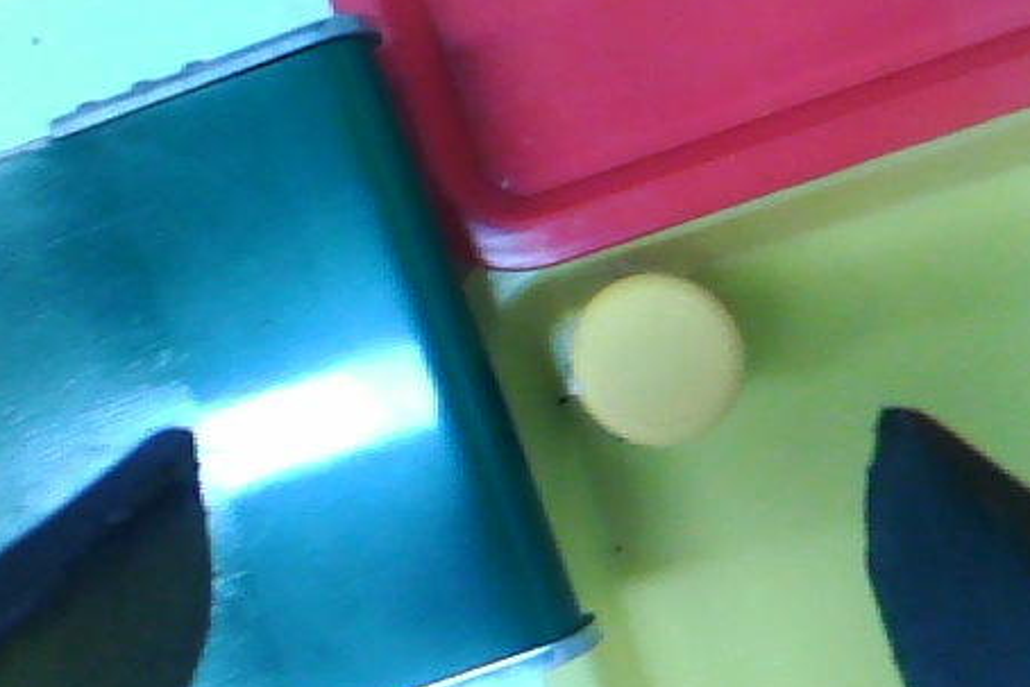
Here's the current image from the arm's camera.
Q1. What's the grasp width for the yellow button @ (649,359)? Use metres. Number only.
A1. 0.039

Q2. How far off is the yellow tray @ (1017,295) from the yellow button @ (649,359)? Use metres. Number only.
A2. 0.128

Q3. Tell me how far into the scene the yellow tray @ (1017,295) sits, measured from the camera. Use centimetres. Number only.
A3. 31.0

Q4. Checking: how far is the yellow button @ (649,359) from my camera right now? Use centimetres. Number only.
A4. 24.2

